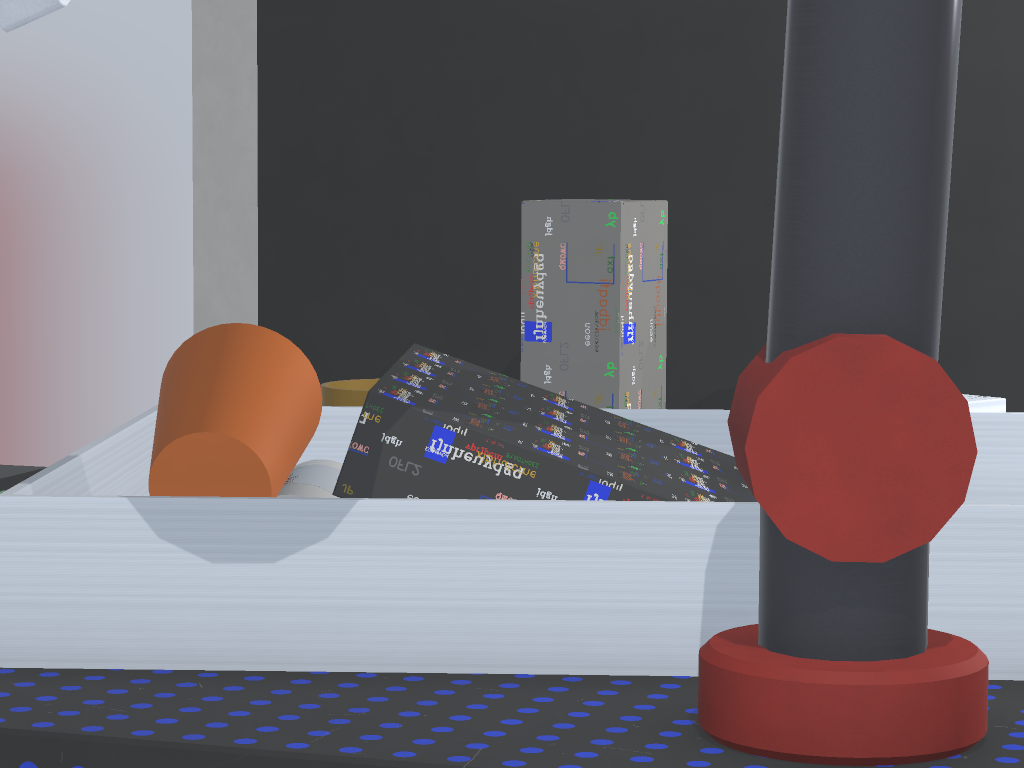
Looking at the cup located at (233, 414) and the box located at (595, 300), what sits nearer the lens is the cup.
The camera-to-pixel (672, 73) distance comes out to 1.77 m.
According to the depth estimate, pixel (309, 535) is 1.08 m from the camera.
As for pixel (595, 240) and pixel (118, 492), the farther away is pixel (595, 240).
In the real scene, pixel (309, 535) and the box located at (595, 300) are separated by 0.53 m, point to point.
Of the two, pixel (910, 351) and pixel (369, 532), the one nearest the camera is pixel (910, 351).
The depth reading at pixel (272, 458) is 1.13 m.
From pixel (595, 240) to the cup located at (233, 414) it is 0.49 m.
